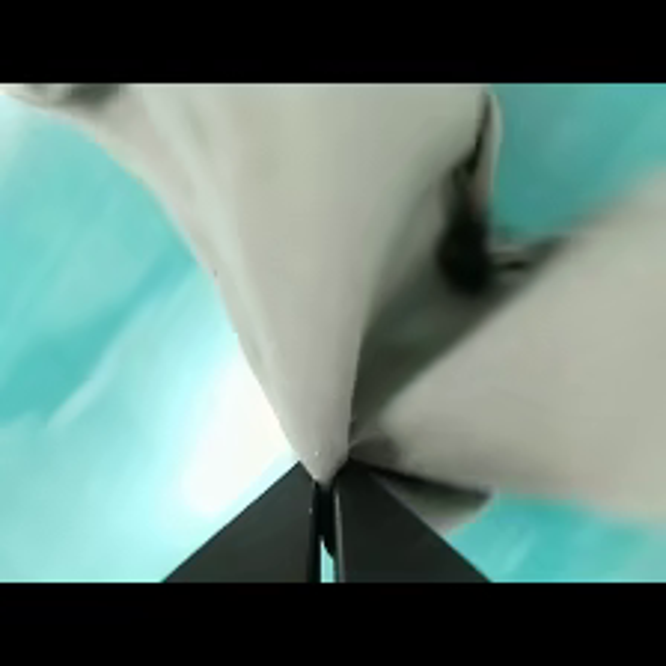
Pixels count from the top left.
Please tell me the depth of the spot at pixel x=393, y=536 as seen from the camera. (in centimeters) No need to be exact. About 12 cm.
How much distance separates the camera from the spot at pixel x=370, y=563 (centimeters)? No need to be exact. I'd say 11 cm.
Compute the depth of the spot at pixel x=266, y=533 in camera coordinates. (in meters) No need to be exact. Approximately 0.12 m.
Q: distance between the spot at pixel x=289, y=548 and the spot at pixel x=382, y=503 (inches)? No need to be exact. Roughly 1 in.
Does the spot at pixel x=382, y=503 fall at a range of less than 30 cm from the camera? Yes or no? Yes.
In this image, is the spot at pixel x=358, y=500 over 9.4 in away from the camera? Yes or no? No.
